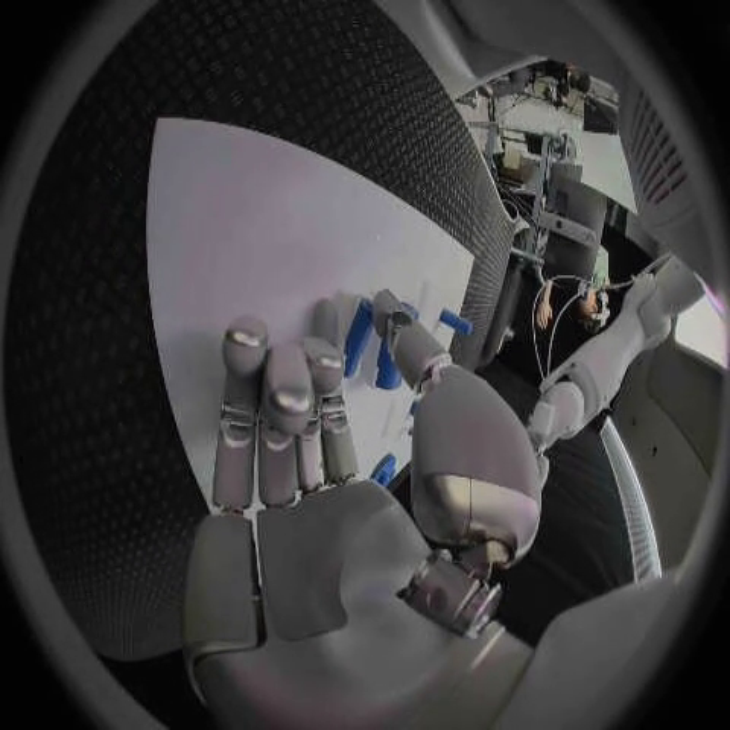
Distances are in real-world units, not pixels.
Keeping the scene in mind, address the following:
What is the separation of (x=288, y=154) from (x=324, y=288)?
6.9cm

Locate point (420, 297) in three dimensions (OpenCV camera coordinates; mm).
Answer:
(64, -56, 213)

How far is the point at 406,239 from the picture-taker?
0.551ft

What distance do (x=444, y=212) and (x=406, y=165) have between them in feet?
0.28

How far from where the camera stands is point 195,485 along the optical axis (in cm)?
10.6

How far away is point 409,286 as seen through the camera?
0.19 metres

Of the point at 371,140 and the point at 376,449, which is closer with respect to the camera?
the point at 371,140

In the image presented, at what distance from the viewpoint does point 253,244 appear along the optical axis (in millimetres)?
88

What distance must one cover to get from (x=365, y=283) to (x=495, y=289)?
21.74 inches

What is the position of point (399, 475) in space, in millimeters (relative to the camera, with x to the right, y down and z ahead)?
(89, 217, 453)

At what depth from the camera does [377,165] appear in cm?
12.0

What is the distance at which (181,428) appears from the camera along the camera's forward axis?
0.09 m

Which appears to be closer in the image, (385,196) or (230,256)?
(230,256)

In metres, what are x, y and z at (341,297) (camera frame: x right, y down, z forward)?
(-0.014, -0.037, 0.141)

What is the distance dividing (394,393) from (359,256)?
6.10 inches

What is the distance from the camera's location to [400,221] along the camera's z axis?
0.15 m

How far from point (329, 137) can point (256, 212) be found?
0.06 m

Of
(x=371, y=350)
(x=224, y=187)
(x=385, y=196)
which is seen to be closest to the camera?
(x=224, y=187)

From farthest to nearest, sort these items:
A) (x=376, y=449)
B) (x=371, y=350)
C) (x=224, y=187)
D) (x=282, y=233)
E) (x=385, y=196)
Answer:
(x=376, y=449) > (x=371, y=350) > (x=385, y=196) > (x=282, y=233) > (x=224, y=187)

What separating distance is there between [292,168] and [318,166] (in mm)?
16

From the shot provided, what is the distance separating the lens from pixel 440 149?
15.6cm

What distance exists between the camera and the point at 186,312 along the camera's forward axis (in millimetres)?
75

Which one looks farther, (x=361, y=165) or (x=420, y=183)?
(x=420, y=183)
